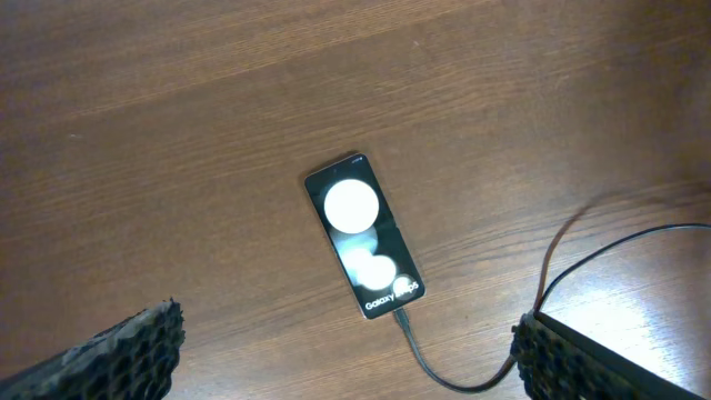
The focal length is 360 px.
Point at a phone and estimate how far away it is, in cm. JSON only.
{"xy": [344, 190], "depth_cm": 37.7}
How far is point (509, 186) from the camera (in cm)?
38.7
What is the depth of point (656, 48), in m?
0.39
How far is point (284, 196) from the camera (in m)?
0.39
